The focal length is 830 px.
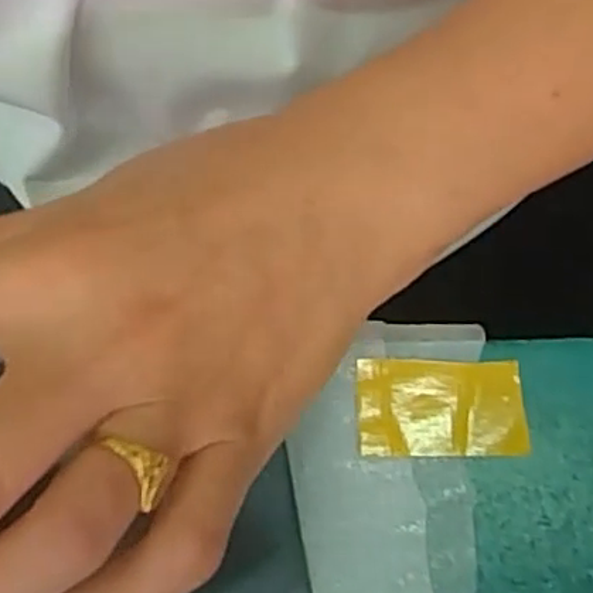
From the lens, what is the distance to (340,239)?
0.204m

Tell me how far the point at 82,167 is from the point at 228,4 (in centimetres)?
11.5

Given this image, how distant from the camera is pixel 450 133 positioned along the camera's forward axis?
206 mm

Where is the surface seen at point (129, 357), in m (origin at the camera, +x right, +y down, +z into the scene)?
(-0.036, 0.013, 0.180)

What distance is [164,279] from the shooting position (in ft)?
0.609

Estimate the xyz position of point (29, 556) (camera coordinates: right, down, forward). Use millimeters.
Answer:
(-53, 51, 168)

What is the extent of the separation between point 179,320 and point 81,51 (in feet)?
0.443

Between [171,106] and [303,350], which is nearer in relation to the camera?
[303,350]

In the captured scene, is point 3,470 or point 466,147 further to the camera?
point 466,147

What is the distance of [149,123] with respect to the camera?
310 millimetres

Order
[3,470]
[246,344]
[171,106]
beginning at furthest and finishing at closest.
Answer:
[171,106] > [246,344] > [3,470]

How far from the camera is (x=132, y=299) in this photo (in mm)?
183

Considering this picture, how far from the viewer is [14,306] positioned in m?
0.183

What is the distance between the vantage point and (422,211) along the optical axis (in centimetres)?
20.8

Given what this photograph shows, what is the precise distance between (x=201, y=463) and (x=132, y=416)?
20mm

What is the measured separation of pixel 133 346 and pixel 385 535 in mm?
97

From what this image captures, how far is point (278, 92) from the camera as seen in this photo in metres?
0.280

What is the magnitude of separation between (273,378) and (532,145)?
0.298 ft

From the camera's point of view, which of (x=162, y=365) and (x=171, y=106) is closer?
(x=162, y=365)

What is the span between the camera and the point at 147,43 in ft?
0.900

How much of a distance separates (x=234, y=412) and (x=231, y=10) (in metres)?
0.136

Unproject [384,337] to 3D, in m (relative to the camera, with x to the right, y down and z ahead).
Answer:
(0.025, 0.012, 0.244)

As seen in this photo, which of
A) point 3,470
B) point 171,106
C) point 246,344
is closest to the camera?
point 3,470
